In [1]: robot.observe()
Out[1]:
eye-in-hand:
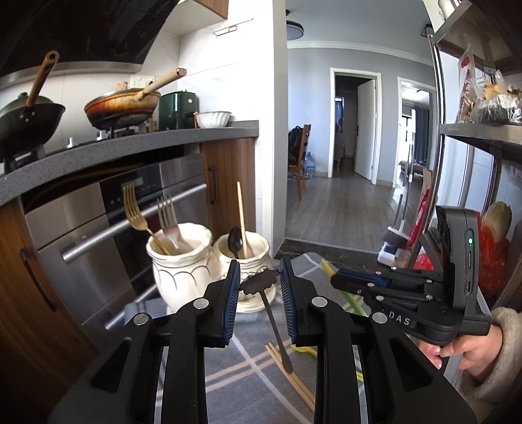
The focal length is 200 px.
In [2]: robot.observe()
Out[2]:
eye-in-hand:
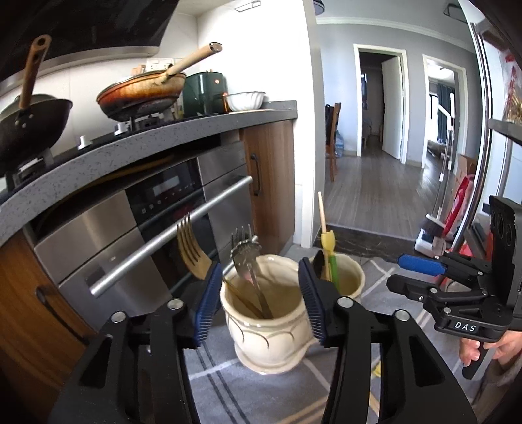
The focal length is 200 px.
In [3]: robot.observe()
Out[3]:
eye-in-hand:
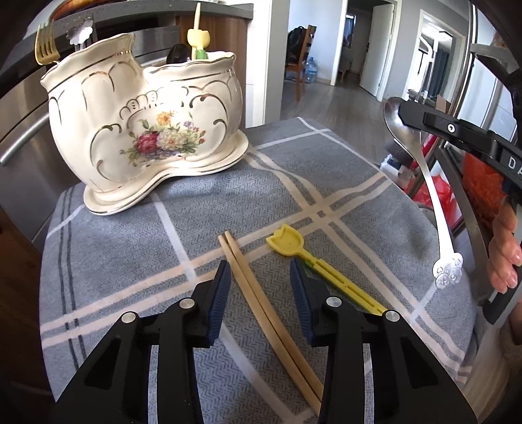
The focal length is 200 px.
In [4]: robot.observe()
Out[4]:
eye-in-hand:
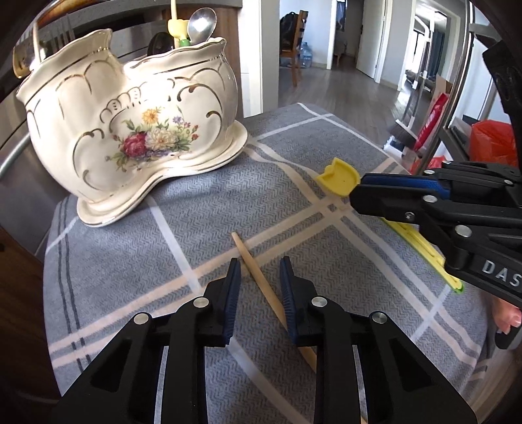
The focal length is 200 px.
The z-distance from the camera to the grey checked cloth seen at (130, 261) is 13 cm.
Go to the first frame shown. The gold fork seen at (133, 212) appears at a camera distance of 22 cm.
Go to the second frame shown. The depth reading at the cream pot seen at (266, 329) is 15 cm.
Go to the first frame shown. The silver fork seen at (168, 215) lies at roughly 25 cm from the camera.
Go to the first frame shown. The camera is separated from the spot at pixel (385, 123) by 269 cm.
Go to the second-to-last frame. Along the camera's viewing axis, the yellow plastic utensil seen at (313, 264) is 14 cm out.
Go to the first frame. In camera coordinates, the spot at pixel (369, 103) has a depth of 290 cm.
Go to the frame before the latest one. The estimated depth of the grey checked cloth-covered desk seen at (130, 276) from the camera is 13 cm.
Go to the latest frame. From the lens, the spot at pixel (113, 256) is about 13 cm away.
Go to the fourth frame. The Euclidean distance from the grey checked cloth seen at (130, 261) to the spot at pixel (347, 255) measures 16 cm.
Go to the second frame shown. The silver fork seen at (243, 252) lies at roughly 17 cm from the camera.
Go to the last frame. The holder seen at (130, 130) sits 10 cm from the camera.
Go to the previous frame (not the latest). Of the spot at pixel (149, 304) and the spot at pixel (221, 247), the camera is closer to the spot at pixel (149, 304).
